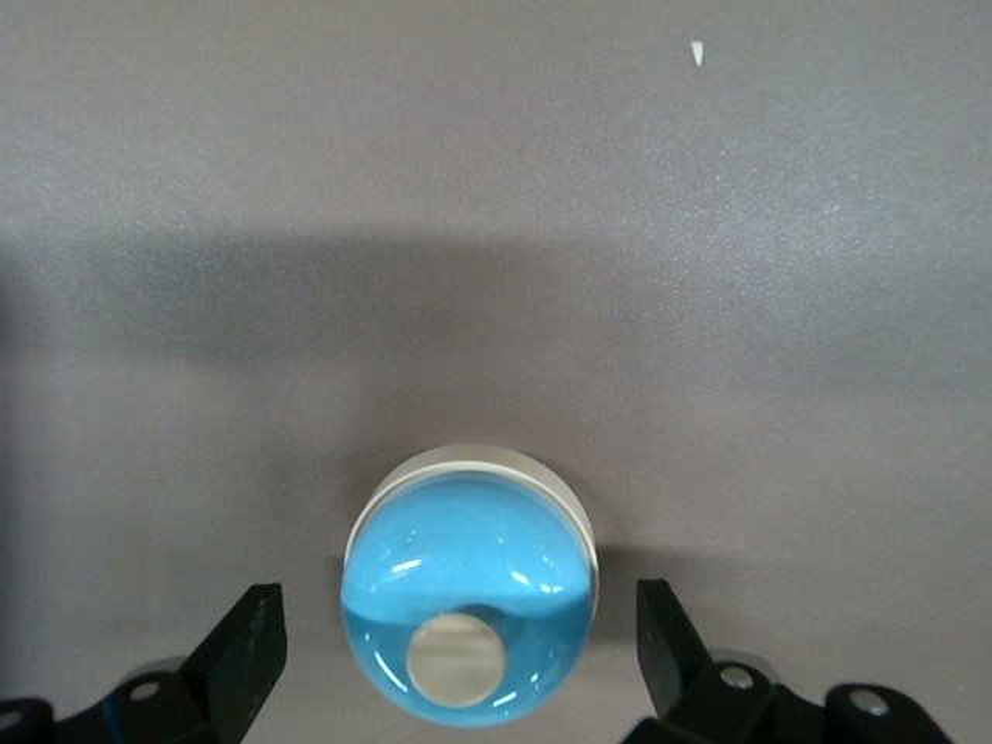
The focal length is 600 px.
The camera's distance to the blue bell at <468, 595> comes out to 4.7 inches.
